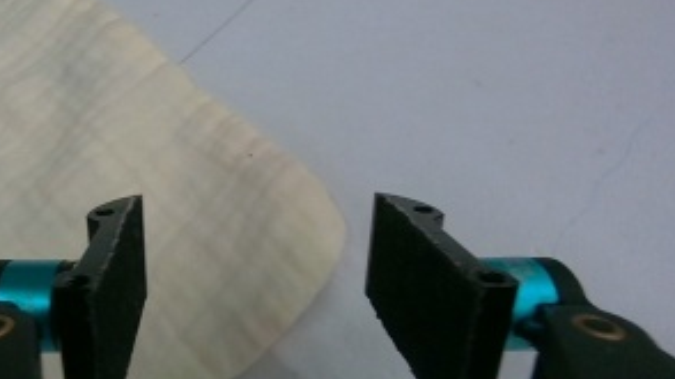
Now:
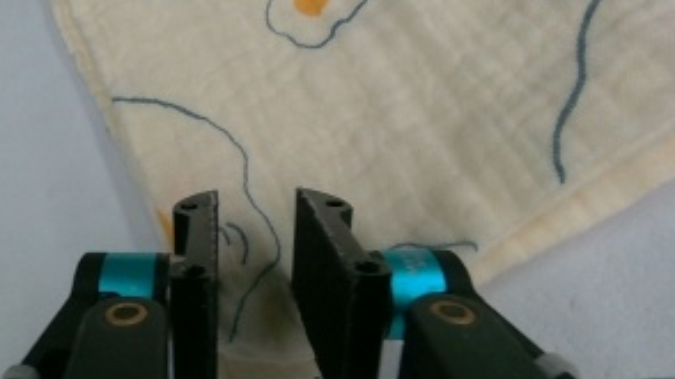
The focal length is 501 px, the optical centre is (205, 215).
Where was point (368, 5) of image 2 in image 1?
out of view
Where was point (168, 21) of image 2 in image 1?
out of view
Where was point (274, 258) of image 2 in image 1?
moved
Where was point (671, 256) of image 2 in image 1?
out of view
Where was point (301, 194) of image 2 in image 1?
on the gripper
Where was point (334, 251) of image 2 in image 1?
on the gripper
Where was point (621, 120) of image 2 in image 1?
out of view
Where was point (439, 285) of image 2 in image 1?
on the gripper
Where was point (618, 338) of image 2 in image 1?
out of view
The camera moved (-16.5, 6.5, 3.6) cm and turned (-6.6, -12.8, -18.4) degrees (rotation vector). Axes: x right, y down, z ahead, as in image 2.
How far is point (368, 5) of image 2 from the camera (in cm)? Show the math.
Match in image 1: out of view, so can't triangulate
Estimated depth ≈ 13.6 cm
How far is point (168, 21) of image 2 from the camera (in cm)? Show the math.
Match in image 1: out of view, so can't triangulate
Estimated depth ≈ 15.0 cm
